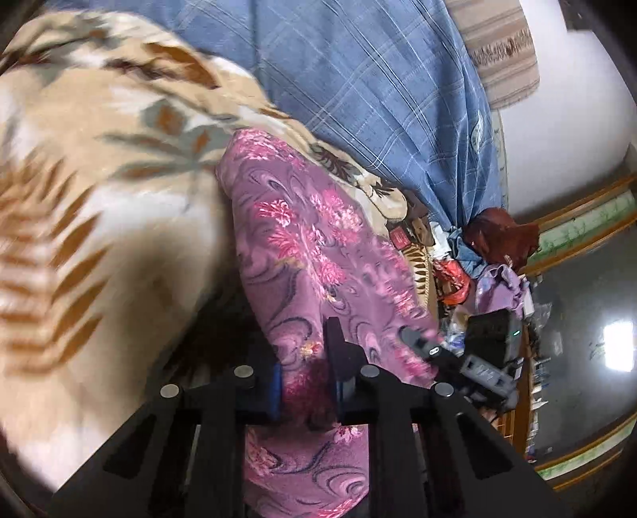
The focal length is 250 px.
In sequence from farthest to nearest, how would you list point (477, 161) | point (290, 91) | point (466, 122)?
point (477, 161) > point (466, 122) > point (290, 91)

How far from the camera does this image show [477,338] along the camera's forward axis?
0.241m

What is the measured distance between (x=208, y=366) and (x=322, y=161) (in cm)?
34.9

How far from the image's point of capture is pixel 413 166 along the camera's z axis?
506 mm

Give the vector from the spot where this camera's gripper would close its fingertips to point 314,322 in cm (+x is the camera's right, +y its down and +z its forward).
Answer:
(0.3, -0.8, -2.3)

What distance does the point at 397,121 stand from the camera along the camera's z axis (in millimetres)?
411

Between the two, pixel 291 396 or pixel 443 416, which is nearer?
pixel 443 416

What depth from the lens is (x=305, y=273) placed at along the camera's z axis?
0.120 meters

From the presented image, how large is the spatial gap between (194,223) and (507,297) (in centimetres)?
92.2

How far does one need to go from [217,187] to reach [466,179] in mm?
701

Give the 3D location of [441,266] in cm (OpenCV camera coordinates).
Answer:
(40.2, 1.4, 66.0)

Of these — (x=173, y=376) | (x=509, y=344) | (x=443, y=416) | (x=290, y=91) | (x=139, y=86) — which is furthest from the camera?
(x=290, y=91)

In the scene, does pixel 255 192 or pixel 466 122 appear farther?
pixel 466 122

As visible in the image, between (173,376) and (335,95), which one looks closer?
(173,376)

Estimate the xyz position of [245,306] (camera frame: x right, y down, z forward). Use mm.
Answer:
(-51, 36, 192)

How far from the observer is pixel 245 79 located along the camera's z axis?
27.3cm

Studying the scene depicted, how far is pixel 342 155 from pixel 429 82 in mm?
258

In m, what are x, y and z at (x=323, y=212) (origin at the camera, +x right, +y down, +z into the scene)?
(0.013, -0.043, 0.208)

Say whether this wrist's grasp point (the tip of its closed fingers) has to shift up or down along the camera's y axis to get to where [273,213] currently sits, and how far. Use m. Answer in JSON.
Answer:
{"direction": "up", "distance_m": 0.063}

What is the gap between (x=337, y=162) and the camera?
0.417 meters

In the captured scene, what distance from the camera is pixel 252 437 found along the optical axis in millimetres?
84

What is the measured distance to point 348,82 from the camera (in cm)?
33.3

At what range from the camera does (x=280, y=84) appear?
309 mm

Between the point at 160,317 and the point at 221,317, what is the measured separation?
0.159 feet

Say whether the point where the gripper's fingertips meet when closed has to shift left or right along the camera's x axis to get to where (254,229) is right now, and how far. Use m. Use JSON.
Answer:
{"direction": "left", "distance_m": 0.030}

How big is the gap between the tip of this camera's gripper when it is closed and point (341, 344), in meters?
0.029

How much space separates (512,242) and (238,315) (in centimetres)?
87.6
